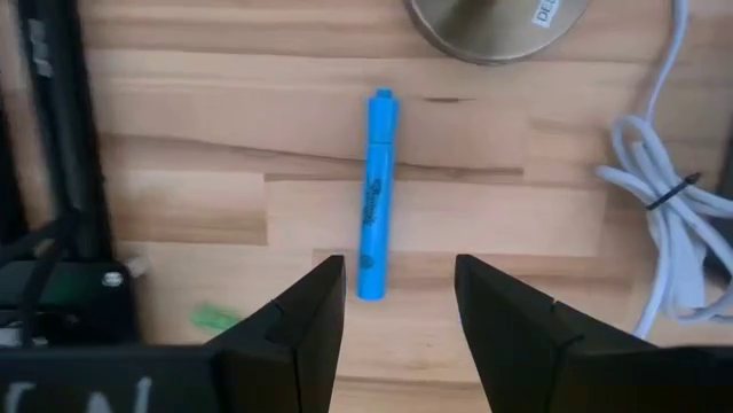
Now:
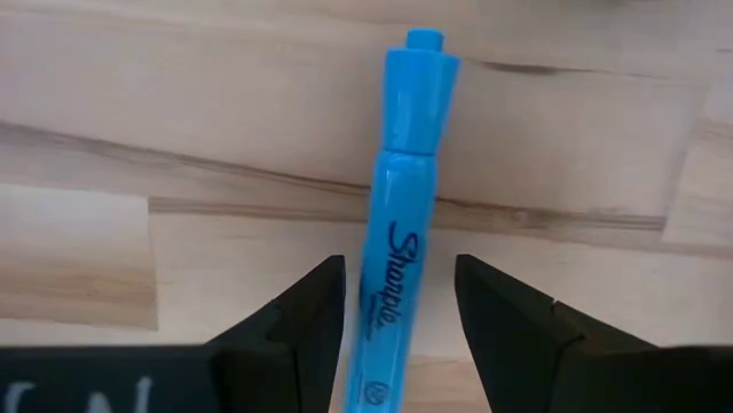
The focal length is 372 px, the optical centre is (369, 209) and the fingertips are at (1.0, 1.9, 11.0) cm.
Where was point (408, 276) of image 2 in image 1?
[380, 198]
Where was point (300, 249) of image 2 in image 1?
[340, 195]
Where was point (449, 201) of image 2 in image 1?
[413, 166]
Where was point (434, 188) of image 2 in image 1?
[393, 159]
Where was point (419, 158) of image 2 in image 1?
[385, 145]
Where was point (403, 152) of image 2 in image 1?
[378, 142]
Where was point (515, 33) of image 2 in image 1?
[436, 84]
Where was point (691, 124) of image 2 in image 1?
[527, 121]
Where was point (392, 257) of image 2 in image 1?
[370, 190]
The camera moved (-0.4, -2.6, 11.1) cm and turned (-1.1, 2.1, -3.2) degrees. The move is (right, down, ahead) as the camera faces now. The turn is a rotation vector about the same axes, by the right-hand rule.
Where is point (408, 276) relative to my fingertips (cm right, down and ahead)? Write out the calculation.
Match in image 1: (380, 198)
Lens distortion: small
With the camera's turn undone = (380, 198) rotated by (1.1, -2.1, 3.2) degrees = (367, 191)
Disparity in y = 191 - 276 = -85 px
Pixels from centre = 191 - 209 = -18 px
Depth = (focal length * move down - pixels from centre * move ahead) / disparity = (372 * (-2.6) - (-18) * 11.1) / (-85) = (-967.2 - (-199.8)) / (-85) = -767.4 / (-85) = 9.0 cm
Right of the camera = (x - centre x) * depth / focal length = (408 - 369) * 9.0 / 372 = 0.9 cm
Down from the camera = (y - centre y) * depth / focal length = (276 - 209) * 9.0 / 372 = 1.6 cm
Offset = (right, down, depth) - fingertips = (0.9, 1.6, 9.0) - (1.0, 1.9, 11.0) = (-0.1, -0.3, -2.0) cm
Between the fingers? yes
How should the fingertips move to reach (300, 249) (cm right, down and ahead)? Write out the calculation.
Match in image 1: (340, 195)
Lens distortion: small
With the camera's turn undone = (340, 195) rotated by (1.1, -2.1, 3.2) degrees = (327, 186)
Disparity in y = 186 - 249 = -63 px
Pixels from centre = 186 - 209 = -23 px
Depth = (focal length * move down - pixels from centre * move ahead) / disparity = (372 * (-2.6) - (-23) * 11.1) / (-63) = (-967.2 - (-255.3)) / (-63) = -711.9 / (-63) = 11.3 cm
Right of the camera = (x - centre x) * depth / focal length = (300 - 369) * 11.3 / 372 = -2.1 cm
Down from the camera = (y - centre y) * depth / focal length = (249 - 209) * 11.3 / 372 = 1.2 cm
Offset = (right, down, depth) - fingertips = (-2.1, 1.2, 11.3) - (1.0, 1.9, 11.0) = (-3.1, -0.7, 0.3) cm
Between the fingers? maybe
